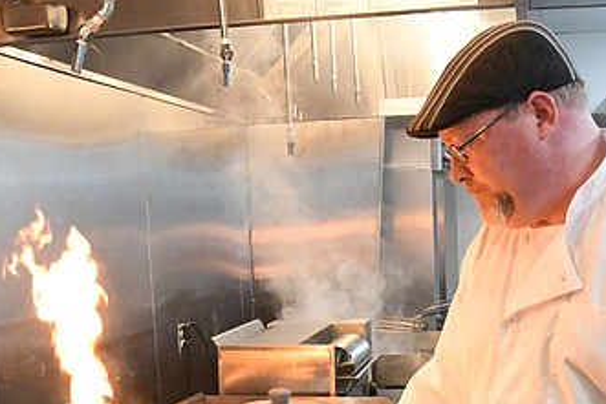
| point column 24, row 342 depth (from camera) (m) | 1.95 |
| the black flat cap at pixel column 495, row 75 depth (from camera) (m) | 1.50 |
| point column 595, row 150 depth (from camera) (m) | 1.57 |
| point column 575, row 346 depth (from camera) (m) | 1.48 |
